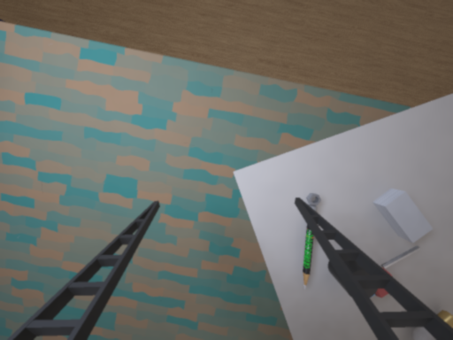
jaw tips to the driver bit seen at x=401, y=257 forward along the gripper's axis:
2.3 centimetres.
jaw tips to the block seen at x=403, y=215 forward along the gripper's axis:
3.2 centimetres.
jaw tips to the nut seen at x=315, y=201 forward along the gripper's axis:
5.0 centimetres.
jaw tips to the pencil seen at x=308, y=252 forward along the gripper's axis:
2.3 centimetres.
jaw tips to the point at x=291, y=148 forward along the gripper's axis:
7.8 centimetres.
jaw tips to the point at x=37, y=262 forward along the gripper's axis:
3.2 centimetres.
